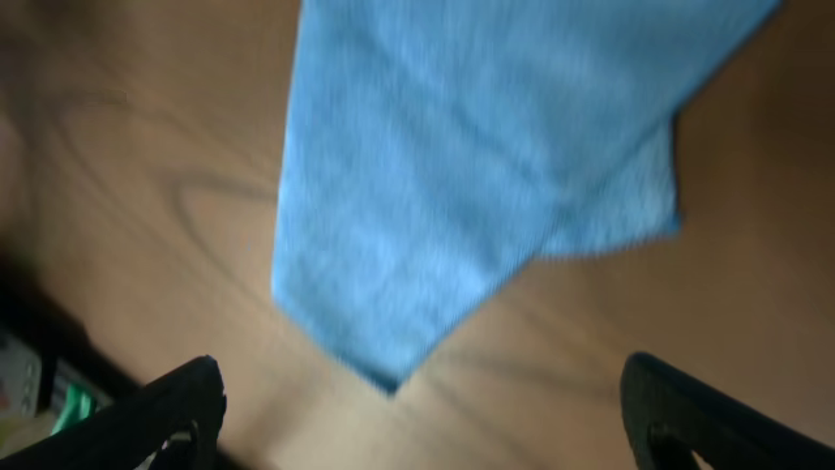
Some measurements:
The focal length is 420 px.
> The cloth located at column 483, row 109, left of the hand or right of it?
Right, judging by the image.
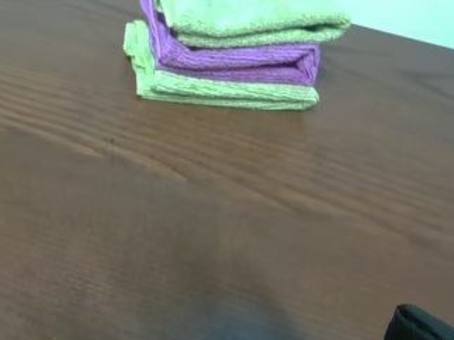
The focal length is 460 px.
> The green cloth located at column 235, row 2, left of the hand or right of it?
Right, judging by the image.
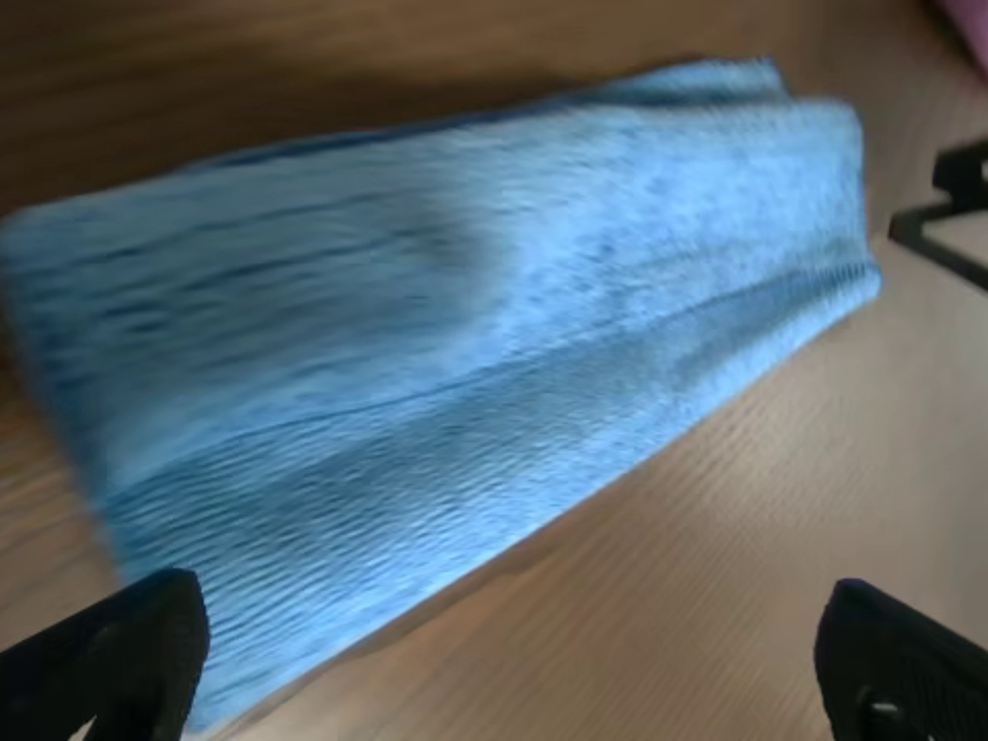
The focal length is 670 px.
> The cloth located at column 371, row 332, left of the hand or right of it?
Left, judging by the image.
